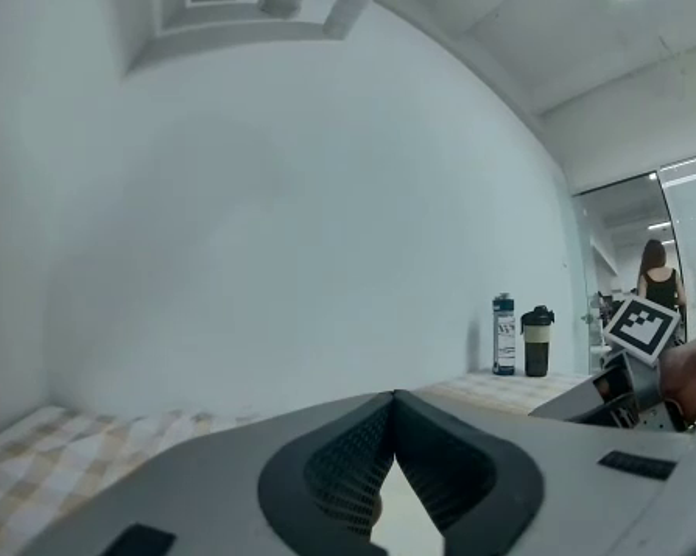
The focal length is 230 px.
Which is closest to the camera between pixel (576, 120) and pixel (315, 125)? pixel (315, 125)
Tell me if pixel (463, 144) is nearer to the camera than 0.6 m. no
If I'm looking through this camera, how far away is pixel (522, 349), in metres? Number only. 0.614
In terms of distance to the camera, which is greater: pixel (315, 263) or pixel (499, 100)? pixel (499, 100)
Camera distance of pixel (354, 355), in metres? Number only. 0.517
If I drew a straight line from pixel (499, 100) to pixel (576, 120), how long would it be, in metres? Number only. 1.575
